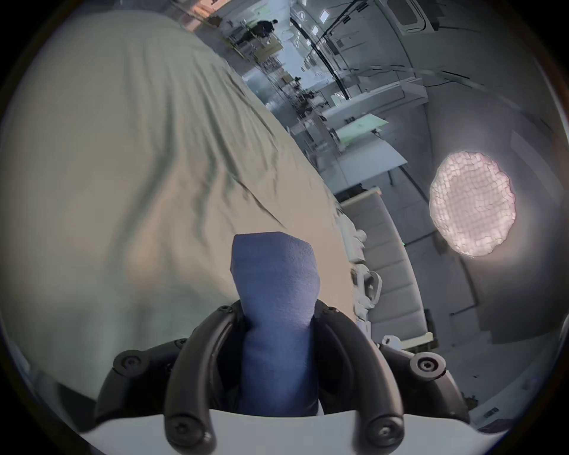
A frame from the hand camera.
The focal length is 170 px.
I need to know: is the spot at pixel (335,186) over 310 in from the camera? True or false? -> False.
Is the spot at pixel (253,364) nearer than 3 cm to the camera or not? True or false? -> False.
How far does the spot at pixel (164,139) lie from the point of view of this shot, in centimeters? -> 19.5 cm.
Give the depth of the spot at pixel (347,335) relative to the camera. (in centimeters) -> 6.5 cm.
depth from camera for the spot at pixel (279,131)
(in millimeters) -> 767 mm.
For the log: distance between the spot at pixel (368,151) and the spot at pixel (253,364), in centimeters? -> 398.2 cm.
